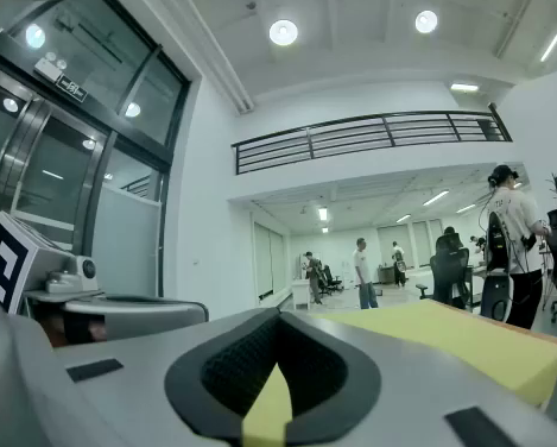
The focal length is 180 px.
estimated 3D distance, the spot at pixel (235, 168) to the spot at pixel (279, 81): 2.23 m
the spot at pixel (235, 168) or the spot at pixel (343, 243) farther away: The spot at pixel (343, 243)
camera range to the spot at pixel (407, 74): 2.79 m
the spot at pixel (419, 98) observed depth: 2.76 m
the spot at pixel (315, 121) z distance from camera: 3.21 m
the spot at pixel (221, 100) distance from viewpoint: 3.15 m
